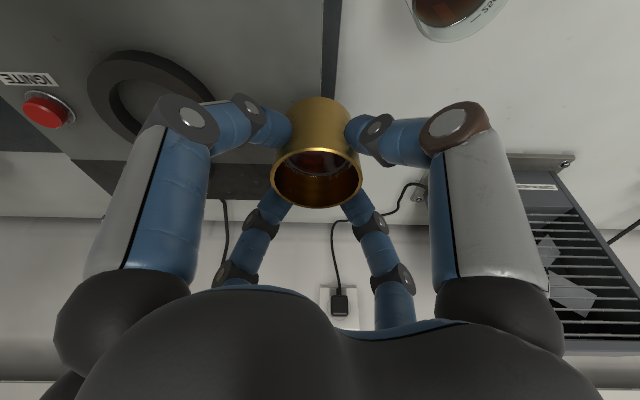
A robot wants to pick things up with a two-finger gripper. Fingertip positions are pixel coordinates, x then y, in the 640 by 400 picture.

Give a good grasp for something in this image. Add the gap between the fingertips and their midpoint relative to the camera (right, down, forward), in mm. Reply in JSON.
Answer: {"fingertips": [[12, 82], [83, 127]], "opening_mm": 49, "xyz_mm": [-237, -82, 215]}

